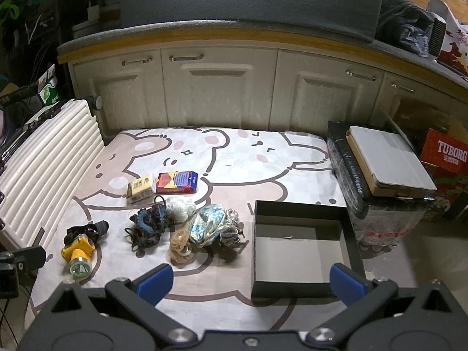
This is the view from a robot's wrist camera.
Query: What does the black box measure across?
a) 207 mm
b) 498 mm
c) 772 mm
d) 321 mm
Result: a) 207 mm
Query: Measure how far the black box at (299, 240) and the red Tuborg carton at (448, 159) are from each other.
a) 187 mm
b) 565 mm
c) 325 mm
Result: b) 565 mm
